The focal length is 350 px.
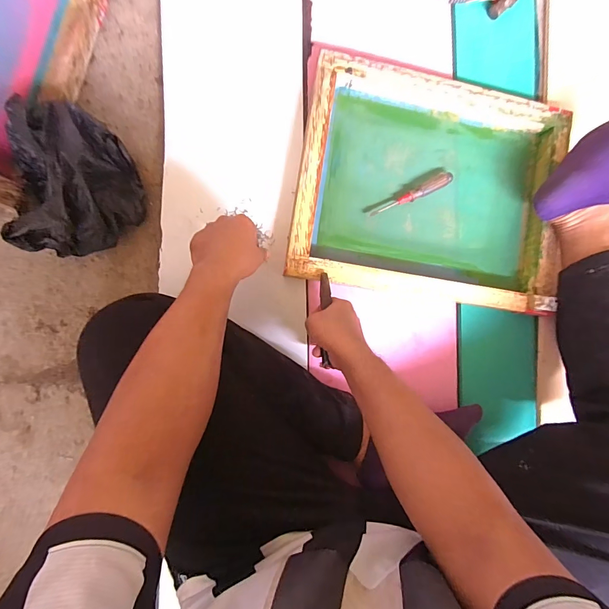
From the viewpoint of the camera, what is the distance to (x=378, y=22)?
0.627 meters

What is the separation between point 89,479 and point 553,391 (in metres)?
0.688

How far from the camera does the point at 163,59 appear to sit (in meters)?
0.568

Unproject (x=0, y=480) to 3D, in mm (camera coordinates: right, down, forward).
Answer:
(-459, 266, 536)

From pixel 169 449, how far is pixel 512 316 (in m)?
0.600

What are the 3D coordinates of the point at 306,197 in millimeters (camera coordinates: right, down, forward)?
(3, -173, 573)

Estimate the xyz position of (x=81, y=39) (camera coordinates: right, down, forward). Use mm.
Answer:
(-335, -397, 532)

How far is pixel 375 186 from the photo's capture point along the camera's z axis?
2.029ft

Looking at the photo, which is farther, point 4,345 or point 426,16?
point 426,16

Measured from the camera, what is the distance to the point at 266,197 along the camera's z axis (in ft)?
1.965

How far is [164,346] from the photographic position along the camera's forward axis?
369 mm

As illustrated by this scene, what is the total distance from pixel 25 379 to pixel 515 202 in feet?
2.883

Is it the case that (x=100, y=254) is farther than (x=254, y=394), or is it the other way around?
(x=100, y=254)

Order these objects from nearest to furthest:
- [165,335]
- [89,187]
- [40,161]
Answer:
[165,335] → [40,161] → [89,187]

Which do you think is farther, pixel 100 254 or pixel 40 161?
pixel 100 254

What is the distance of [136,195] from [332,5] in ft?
1.517

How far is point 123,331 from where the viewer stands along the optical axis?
46.1 cm

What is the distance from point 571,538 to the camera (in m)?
0.450

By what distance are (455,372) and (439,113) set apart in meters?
0.459

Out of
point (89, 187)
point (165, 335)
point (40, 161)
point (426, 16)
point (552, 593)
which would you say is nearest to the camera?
point (552, 593)

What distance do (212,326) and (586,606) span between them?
1.254 ft

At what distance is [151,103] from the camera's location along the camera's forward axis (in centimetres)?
57.8

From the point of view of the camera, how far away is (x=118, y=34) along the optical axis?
0.571m
